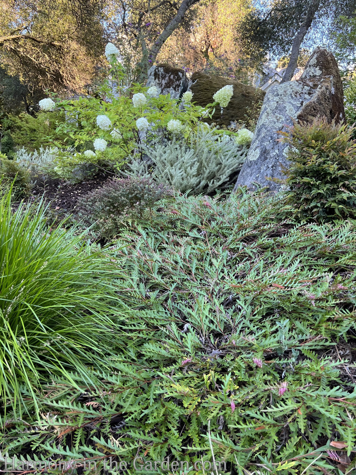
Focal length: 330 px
Prompt: What is the depth value of the lichen-covered rock at 287,110 in meters?
Response: Roughly 2.42 meters.

Prompt: So how far is the point at 185,289 from the lichen-covered rock at 287,110 in meters?
Response: Roughly 1.75 meters.

Prompt: Estimate the camera's range to the low spreading shrub at 193,161. Use meters.
Response: Roughly 2.74 meters.

Prompt: Please tell me the depth of the moss-covered boulder at 236,102 as seen from the camera. Use meters.
Response: Roughly 3.80 meters.

Prompt: Figure out the depth difference between the point at 272,100 and the closer point at 213,404
Use meters.
Response: Roughly 1.47 meters.

Prompt: distance camera the point at 216,321
Use meters.
Response: Roughly 1.17 meters.

